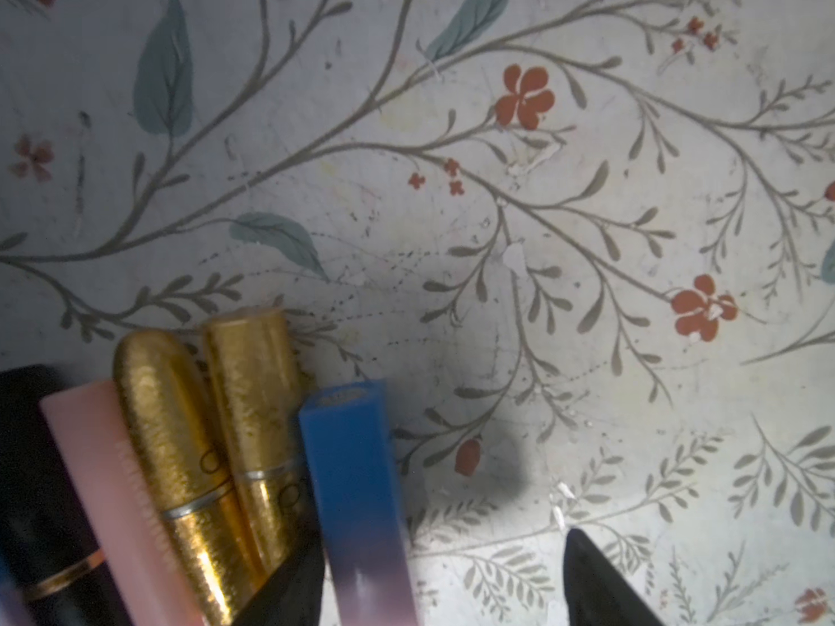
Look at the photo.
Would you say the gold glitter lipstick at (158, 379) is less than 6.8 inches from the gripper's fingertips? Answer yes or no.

Yes

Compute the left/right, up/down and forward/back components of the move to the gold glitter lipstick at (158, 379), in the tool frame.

Left 2.6 inches / up 1.6 inches / forward 0.5 inches

